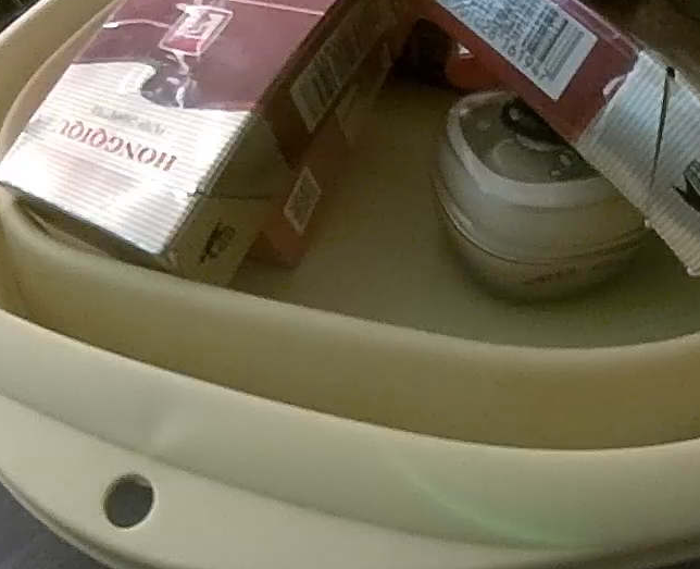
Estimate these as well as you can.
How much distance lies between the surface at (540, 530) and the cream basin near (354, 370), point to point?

3.4 cm

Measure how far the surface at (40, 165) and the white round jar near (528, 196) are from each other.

8.5 cm

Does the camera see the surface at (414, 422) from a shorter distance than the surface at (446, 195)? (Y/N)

Y

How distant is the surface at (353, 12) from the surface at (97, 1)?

9.9 cm

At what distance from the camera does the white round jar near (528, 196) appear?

10.8 cm

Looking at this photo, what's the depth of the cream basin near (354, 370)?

8.9 cm

